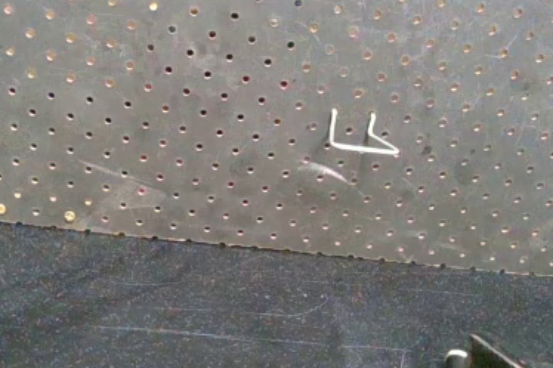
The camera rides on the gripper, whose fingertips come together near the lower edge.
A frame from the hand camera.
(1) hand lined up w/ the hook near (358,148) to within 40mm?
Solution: nope
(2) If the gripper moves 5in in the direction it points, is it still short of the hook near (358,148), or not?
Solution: yep
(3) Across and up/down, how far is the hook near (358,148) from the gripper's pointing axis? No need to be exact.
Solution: Move the gripper 9cm to the right and 5cm down.
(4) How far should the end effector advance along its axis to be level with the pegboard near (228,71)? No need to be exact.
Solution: 26cm ahead.
